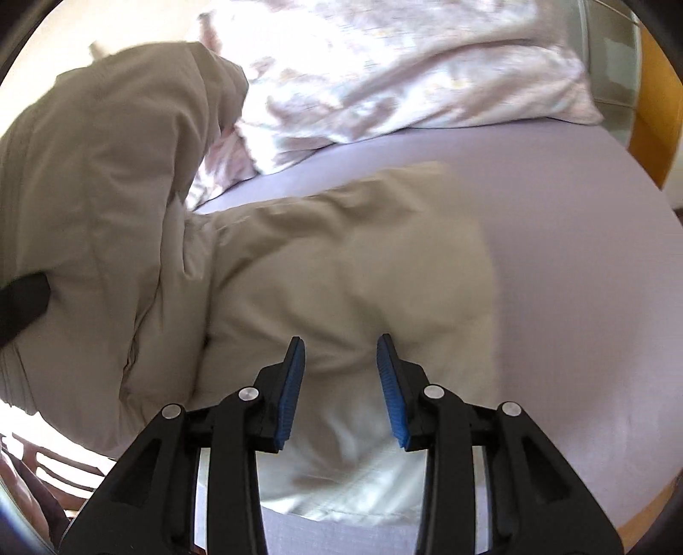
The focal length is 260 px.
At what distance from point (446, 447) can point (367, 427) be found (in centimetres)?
7.5

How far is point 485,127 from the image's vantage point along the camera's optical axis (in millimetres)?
282

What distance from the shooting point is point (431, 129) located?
0.311 meters

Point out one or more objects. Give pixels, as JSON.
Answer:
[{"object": "jacket", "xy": [342, 273]}, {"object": "sheet", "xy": [576, 256]}]

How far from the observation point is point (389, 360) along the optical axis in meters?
0.098

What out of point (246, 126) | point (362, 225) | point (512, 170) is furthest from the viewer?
point (246, 126)

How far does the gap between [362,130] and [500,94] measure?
20.9cm

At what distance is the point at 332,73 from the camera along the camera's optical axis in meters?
0.269

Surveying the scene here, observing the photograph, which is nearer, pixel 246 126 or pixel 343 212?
pixel 343 212

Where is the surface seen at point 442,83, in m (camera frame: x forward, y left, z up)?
(0.259, -0.135, 0.253)

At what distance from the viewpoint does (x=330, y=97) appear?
296 millimetres

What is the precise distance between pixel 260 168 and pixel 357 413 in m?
0.381

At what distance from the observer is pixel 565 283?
13.5 cm

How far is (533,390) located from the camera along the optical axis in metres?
0.110

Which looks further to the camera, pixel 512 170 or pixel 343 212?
pixel 512 170

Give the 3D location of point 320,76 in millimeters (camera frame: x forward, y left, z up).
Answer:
(274, 25, 264)

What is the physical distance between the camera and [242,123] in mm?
334

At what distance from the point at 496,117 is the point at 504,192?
6.26 inches
